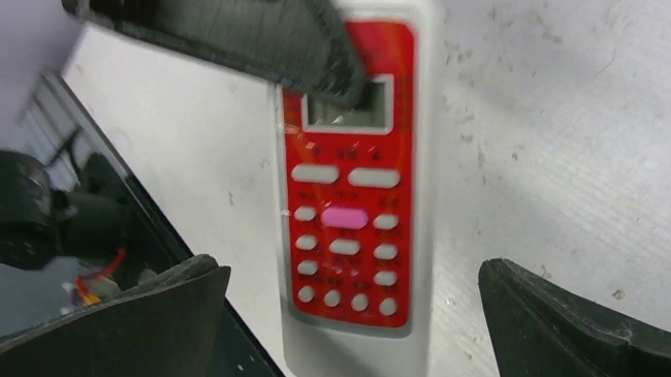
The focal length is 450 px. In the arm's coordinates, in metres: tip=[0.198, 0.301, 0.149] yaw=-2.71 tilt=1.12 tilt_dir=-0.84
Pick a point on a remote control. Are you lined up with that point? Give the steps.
Remote control: at (354, 221)
Going straight down, the gripper lands at: (351, 265)
Gap right in the image ≈ 0.007 m
Gap up in the image ≈ 0.013 m
Image right, in the arm's axes = (cos(yaw), sin(yaw)) = (cos(-2.71), sin(-2.71)) = (-0.908, -0.418)
Image up, in the arm's axes = (-sin(yaw), cos(yaw)) = (0.418, -0.908)
Move = gap right × image right + gap up × image up = 0.007 × (-0.908, -0.418) + 0.013 × (0.418, -0.908) = (-0.001, -0.015) m
Goal = tip + move = (0.198, 0.301) + (-0.001, -0.015) = (0.197, 0.286) m
Length of the move = √((-0.001)² + (-0.015)²) = 0.015 m
Lined up (within 0.02 m)? 0.015 < 0.02, so yes
